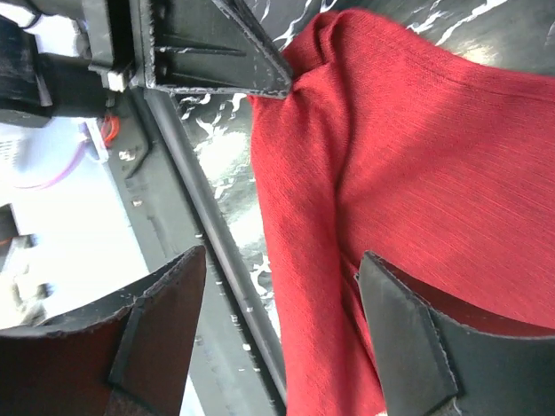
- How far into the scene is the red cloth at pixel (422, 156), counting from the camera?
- 18.5 cm, roughly.
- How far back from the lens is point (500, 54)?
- Estimated at 16.0 cm.
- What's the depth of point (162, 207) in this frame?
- It's roughly 36.6 cm from the lens.
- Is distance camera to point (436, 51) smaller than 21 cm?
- Yep.
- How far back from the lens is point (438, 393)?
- Its depth is about 7.1 cm.
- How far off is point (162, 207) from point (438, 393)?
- The distance is about 33.6 cm.
